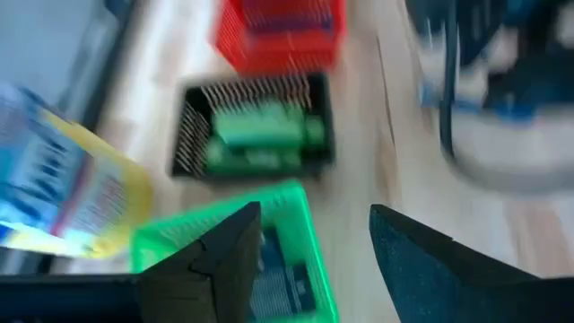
- Describe the move, relative to the hand, that would put the fingertips at the green basket at <296, 234>. In mm, please. Count right and down and forward as positive.
= [-4, 100, 139]
- Fingertips: closer than 120 millimeters to the black basket at <187, 135>? Reply YES or NO.
= NO
